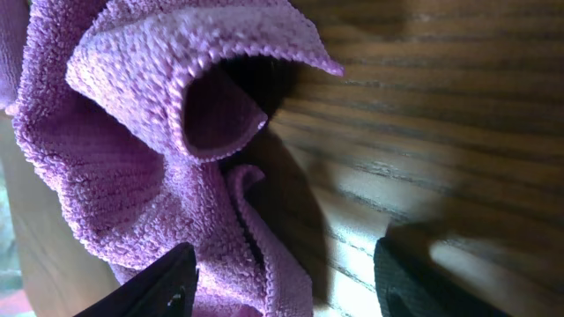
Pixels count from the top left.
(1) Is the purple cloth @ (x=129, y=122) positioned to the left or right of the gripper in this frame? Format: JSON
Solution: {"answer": "left"}
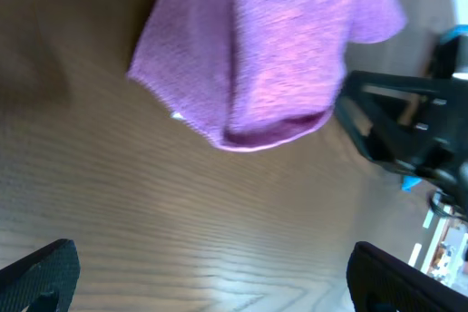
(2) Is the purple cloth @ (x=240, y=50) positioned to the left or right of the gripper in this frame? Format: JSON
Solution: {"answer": "right"}
